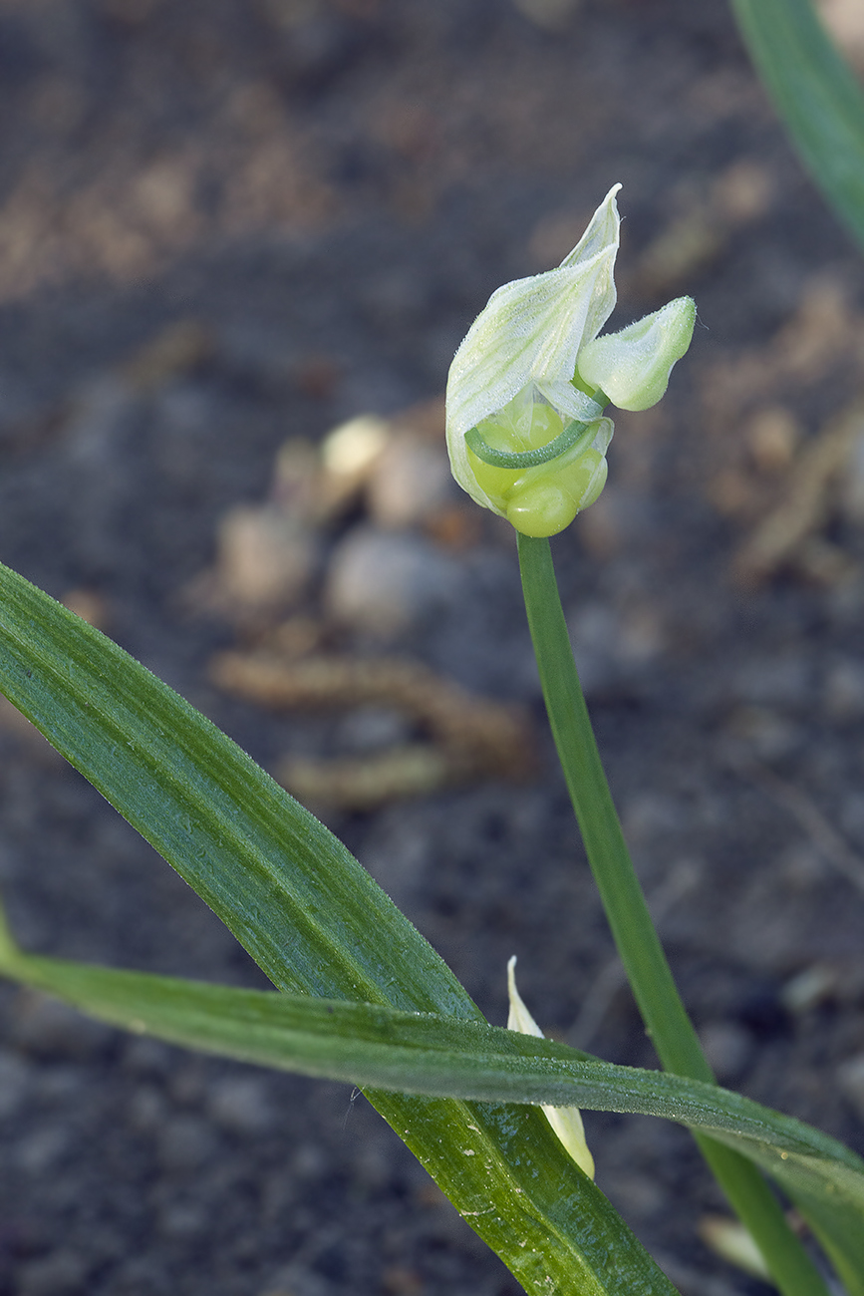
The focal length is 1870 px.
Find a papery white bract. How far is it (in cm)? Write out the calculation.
Position in the image: (553, 384)
Opposite edges: (493, 510), (618, 184)
Size in the image = sqrt((618 - 493)^2 + (510 - 184)^2) = 349 px
Real size: about 2.0 cm
Distance from the camera = focal length * real size / size in the image = 1870 * 2.0 / 349 = 10.7 cm
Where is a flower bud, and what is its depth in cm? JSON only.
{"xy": [639, 355], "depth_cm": 10.7}
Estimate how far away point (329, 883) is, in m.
0.12
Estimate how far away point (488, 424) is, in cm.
11.0
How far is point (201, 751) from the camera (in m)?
0.12
